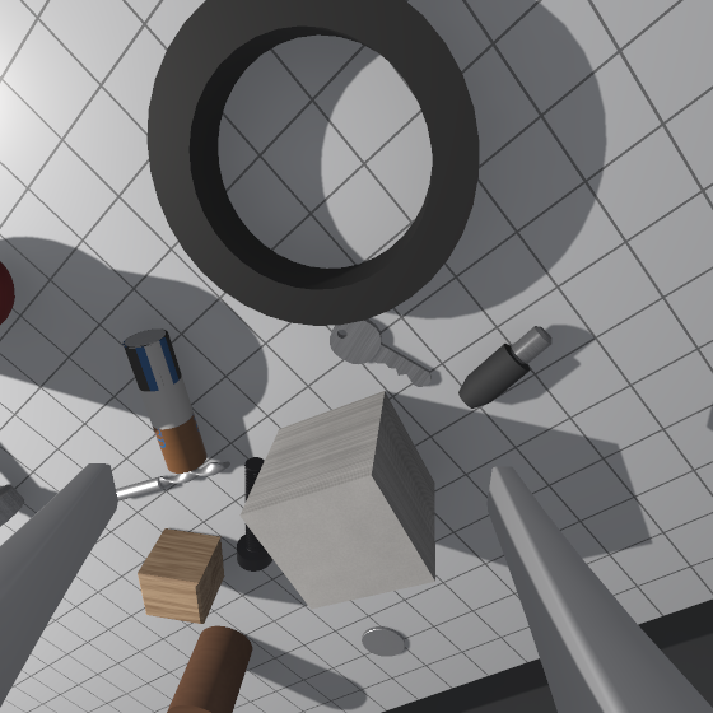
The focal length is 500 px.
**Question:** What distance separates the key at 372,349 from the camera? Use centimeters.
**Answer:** 20.3 centimeters

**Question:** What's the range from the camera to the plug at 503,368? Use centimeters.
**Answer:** 18.8 centimeters

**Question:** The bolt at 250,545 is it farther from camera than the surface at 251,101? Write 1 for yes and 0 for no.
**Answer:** 1

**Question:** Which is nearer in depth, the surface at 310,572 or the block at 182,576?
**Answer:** the surface at 310,572

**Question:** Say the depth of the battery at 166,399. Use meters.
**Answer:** 0.211 meters

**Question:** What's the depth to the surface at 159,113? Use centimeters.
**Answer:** 15.2 centimeters

